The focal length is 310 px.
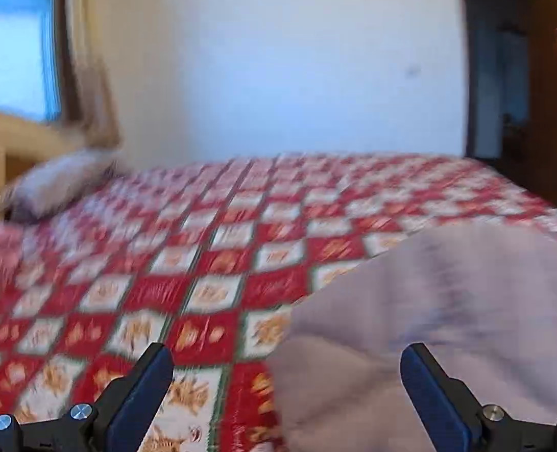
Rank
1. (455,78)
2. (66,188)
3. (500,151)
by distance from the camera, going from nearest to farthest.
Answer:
1. (66,188)
2. (455,78)
3. (500,151)

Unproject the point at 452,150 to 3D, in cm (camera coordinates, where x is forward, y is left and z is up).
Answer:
(198.8, -124.9, 58.0)

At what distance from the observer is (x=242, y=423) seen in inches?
9.73

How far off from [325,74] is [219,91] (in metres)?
0.68

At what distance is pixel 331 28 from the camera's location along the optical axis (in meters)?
1.70

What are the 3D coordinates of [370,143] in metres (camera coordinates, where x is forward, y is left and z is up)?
(1.975, -0.603, 0.560)

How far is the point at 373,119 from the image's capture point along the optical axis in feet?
6.31

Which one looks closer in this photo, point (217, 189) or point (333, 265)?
point (333, 265)

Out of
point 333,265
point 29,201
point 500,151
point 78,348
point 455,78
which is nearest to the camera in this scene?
point 78,348

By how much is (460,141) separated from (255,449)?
2.36 metres

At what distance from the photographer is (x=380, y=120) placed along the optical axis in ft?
6.32

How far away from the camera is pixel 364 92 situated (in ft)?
6.11

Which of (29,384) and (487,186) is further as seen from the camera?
(487,186)

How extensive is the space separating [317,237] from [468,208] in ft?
1.41

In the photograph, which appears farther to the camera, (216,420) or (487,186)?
(487,186)

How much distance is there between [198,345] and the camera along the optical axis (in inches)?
13.80

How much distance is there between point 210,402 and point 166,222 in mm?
553

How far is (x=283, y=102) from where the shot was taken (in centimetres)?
187.9

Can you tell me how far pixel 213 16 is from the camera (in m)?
1.63

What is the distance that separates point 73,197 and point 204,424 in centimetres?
111.2

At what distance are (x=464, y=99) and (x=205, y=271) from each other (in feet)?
7.25

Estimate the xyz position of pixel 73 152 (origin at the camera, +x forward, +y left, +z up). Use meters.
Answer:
(1.389, 1.093, 0.423)

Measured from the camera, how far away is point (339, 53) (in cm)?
176.9
